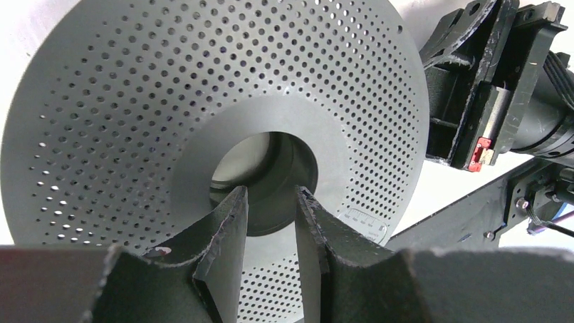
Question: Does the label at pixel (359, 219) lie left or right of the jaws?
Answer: right

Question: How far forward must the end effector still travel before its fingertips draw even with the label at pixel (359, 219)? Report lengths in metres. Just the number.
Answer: 0.007

